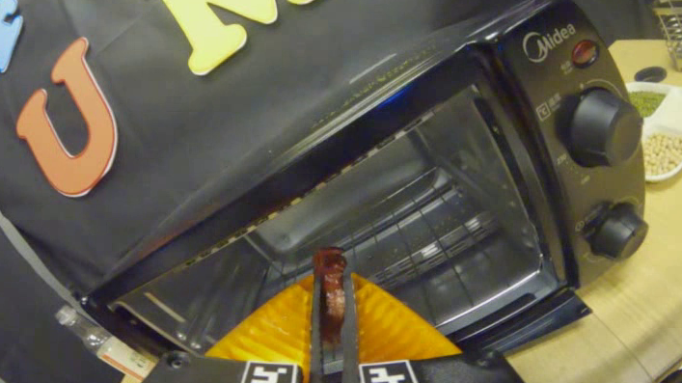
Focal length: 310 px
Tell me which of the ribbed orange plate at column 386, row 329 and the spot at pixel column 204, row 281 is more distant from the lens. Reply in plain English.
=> The spot at pixel column 204, row 281 sits farther back.
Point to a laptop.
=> No laptop in view, so I can't say.
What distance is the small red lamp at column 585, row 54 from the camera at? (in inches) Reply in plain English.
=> It's about 3.1 inches away.
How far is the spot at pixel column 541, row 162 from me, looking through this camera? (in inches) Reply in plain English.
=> About 4.2 inches.
